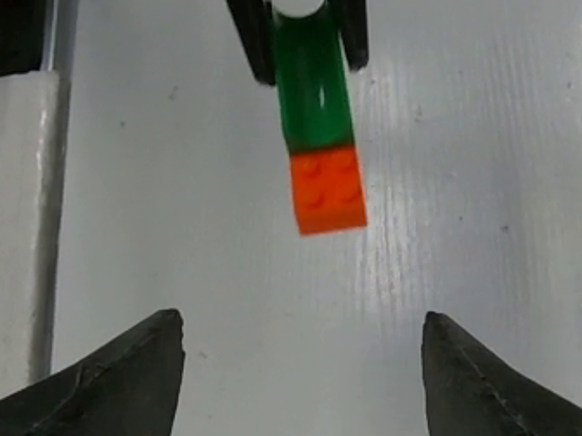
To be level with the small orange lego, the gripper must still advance one inch.
